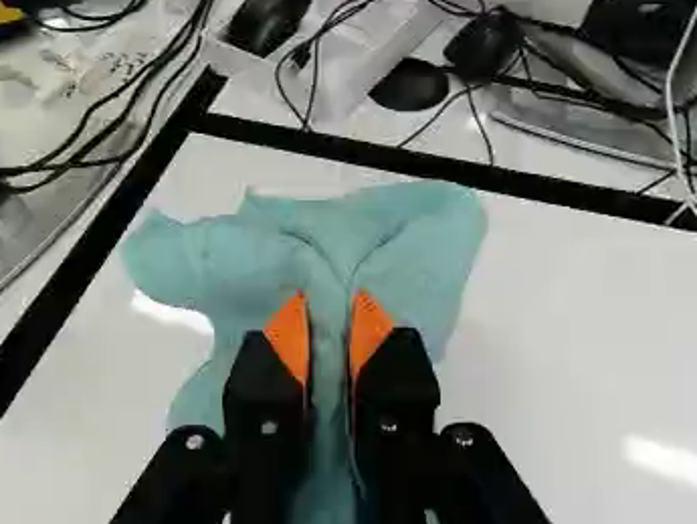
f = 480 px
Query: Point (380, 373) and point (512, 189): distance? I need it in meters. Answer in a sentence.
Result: The 3D distance between point (380, 373) and point (512, 189) comes to 0.333 m.
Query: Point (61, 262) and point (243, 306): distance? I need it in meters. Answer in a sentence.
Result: The 3D distance between point (61, 262) and point (243, 306) comes to 0.293 m.
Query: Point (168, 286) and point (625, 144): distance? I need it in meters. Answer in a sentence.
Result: The 3D distance between point (168, 286) and point (625, 144) comes to 0.422 m.
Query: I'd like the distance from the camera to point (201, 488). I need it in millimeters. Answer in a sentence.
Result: From the lens, point (201, 488) is about 120 mm away.
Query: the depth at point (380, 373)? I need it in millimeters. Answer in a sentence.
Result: Point (380, 373) appears at a camera distance of 130 mm.
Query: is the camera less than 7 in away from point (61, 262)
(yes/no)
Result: No
